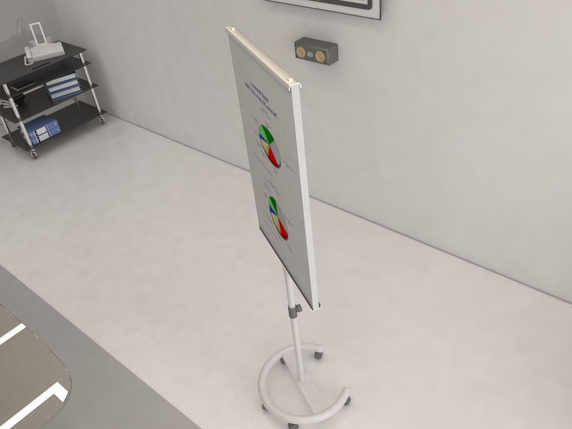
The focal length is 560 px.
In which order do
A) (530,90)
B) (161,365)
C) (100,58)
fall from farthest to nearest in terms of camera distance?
(100,58) > (161,365) > (530,90)

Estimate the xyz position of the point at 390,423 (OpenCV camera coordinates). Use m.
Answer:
(0.58, 1.16, 3.10)

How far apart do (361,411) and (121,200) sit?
2.99 m

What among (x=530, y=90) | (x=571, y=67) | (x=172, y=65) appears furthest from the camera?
(x=172, y=65)

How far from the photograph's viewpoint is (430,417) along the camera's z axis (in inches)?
122

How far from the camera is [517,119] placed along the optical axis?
10.6ft

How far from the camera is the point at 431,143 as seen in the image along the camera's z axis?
3708 mm

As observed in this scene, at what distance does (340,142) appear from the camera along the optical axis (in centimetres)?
427

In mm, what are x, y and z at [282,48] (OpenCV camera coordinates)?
(-28, -1234, 4152)

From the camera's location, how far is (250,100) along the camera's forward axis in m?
2.31

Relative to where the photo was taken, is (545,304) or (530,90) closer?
(530,90)

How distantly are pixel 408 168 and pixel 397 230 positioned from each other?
612 millimetres

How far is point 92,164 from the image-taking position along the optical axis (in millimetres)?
5648

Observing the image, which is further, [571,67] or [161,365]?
[161,365]

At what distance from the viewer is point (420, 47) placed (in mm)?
3388

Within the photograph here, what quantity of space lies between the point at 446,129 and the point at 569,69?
85 cm

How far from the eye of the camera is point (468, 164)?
11.8ft

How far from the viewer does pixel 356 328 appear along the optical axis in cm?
366

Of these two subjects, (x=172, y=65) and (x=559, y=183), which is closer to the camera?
(x=559, y=183)

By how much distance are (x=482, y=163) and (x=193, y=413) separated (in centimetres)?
233

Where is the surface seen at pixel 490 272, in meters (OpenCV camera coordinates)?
(1.45, 0.41, 3.93)

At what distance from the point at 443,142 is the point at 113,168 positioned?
3339mm

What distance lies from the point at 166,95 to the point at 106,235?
5.27 feet
